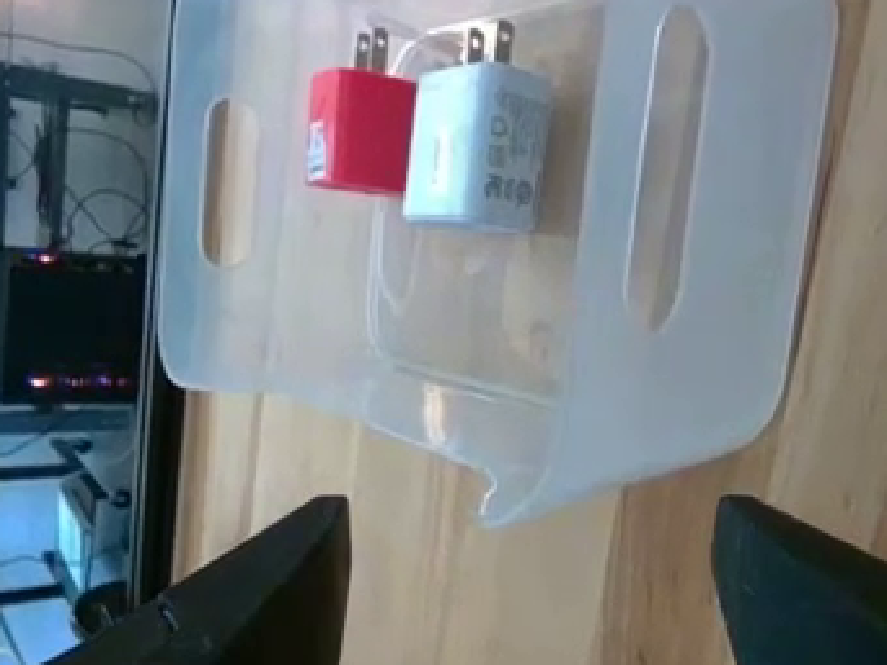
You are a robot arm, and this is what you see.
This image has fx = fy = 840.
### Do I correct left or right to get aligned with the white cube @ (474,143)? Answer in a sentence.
Pretty sure it's left.

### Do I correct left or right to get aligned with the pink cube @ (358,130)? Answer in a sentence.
Pretty sure it's left.

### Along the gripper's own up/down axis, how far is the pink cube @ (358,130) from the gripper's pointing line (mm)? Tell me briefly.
43 mm up.

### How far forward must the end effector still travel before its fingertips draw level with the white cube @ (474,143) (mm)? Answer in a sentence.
The white cube @ (474,143) is 146 mm ahead.

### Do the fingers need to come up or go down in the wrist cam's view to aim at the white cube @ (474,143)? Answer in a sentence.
Nudge it up.

